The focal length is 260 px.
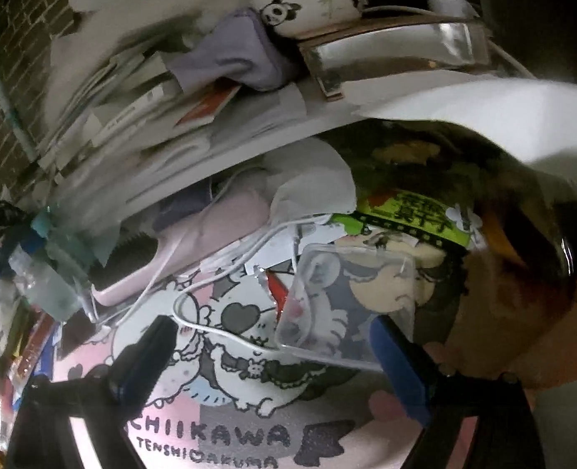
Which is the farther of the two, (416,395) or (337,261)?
(337,261)

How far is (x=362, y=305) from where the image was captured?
0.517 ft

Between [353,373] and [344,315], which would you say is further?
[344,315]

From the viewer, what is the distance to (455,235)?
15.4 cm

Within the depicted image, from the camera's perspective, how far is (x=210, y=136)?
17.8cm

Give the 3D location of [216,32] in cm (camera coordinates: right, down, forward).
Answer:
(-6.4, -19.3, 17.8)

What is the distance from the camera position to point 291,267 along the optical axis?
0.628 ft

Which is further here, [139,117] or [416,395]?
[139,117]

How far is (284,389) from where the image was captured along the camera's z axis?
0.131 m

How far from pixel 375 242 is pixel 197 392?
16.9 centimetres

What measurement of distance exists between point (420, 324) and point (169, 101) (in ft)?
0.884

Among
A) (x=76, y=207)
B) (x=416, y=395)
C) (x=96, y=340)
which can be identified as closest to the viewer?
(x=416, y=395)

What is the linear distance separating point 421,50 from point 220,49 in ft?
0.556

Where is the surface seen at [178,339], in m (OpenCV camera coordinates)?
(-0.083, 0.080, 0.170)

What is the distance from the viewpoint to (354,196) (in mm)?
188

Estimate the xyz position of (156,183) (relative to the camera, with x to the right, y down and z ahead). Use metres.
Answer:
(-0.110, -0.045, 0.192)

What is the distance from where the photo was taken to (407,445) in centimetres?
8.9

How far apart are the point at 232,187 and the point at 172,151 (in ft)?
0.223

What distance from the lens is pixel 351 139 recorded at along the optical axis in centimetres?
25.3

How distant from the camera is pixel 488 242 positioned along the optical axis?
150 mm

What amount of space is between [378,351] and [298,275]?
0.096m

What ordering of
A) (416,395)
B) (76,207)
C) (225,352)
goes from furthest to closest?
1. (76,207)
2. (225,352)
3. (416,395)

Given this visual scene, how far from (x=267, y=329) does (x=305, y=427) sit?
0.070 metres
